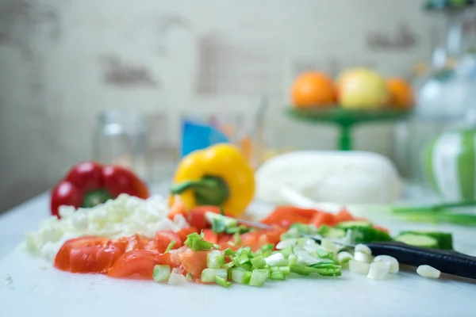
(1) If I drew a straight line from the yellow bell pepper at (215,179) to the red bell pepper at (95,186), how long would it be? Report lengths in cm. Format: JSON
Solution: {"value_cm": 11.5}
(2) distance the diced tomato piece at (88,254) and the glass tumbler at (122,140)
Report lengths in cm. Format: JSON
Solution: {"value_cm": 42.3}
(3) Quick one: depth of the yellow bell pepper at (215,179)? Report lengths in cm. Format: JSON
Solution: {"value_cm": 86.9}
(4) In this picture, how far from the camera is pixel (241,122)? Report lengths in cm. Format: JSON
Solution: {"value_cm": 106.7}
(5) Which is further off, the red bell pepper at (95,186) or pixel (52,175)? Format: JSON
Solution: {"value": "pixel (52,175)"}
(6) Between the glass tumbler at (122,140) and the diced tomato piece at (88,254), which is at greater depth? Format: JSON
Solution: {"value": "glass tumbler"}
